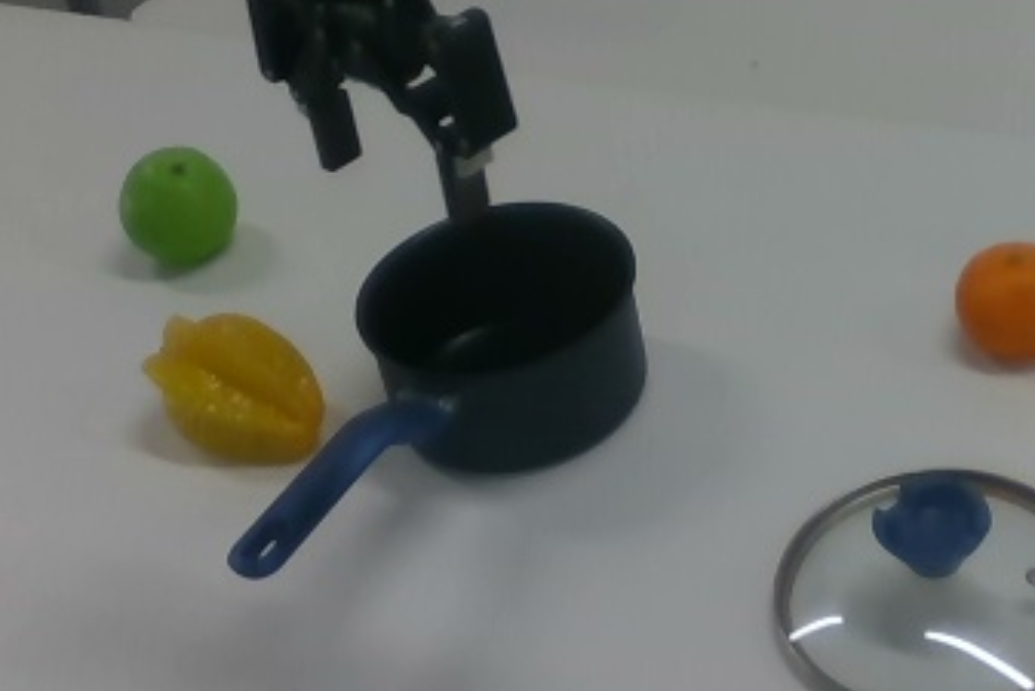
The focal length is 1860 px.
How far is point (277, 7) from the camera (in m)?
0.870
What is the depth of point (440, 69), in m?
0.799
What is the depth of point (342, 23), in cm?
83.5
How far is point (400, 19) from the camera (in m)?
0.808
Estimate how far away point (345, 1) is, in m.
0.797
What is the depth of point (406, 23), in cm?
80.8
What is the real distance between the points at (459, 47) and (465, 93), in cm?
2.0
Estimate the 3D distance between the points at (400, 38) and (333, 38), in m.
0.046
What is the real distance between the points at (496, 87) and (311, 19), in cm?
10.1
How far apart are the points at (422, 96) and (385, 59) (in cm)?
2.3
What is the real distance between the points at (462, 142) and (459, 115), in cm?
1.3
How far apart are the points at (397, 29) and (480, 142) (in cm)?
6.1
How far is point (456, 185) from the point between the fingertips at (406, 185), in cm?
5.3
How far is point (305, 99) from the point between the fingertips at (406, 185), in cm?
6.3
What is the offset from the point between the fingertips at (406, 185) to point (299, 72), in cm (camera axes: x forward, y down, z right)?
-1.8, -5.3, -4.7
